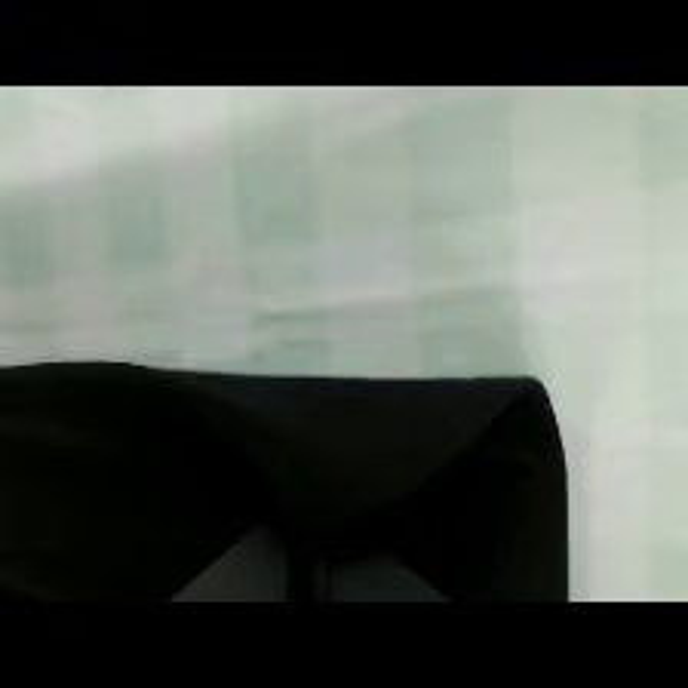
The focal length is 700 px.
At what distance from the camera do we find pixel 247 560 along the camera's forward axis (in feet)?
0.490

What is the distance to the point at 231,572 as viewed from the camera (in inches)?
5.62

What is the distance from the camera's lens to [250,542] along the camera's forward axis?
160 millimetres

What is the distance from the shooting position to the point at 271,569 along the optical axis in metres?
0.145
